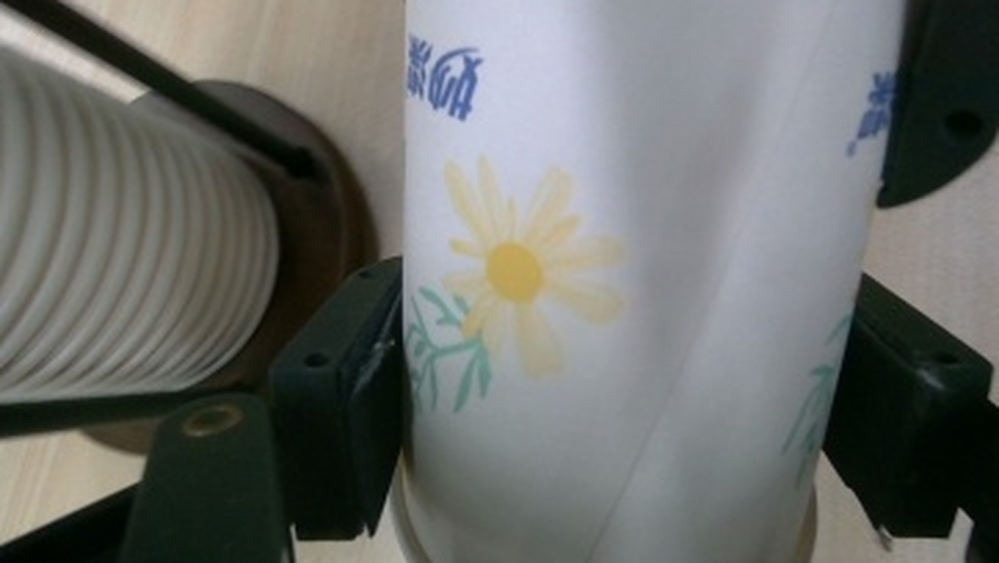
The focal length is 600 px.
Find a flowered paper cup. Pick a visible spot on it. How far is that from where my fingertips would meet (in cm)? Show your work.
Where the fingertips would meet: pixel (595, 296), depth ≈ 11.4 cm
Flowered paper cup: pixel (652, 73), depth ≈ 4.3 cm
Ahead = object depth − fingertip depth = 4.3 − 11.4 = -7.1 cm
Right of the fingertips ≈ -0.2 cm
Down from the fingertips ≈ -2.1 cm
Distance = √(ahead² + right² + down²) = √((-7.1)² + (-0.2)² + (-2.1)²) = 7.4 cm
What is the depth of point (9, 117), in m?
0.097
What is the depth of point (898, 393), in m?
0.062
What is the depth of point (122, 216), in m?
0.115
